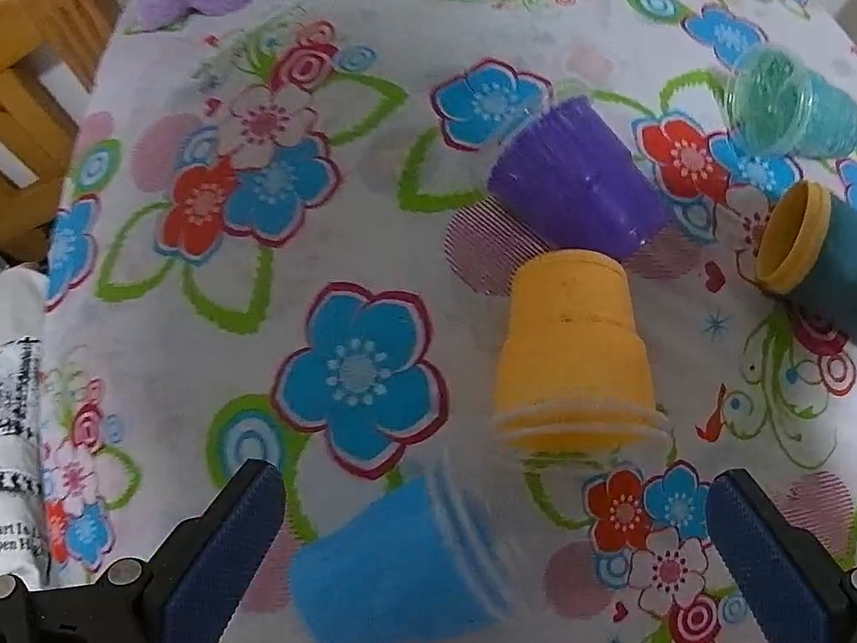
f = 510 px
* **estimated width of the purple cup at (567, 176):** 7.3 cm.
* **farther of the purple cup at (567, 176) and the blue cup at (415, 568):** The purple cup.
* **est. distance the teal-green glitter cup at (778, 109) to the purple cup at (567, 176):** 16.4 cm.
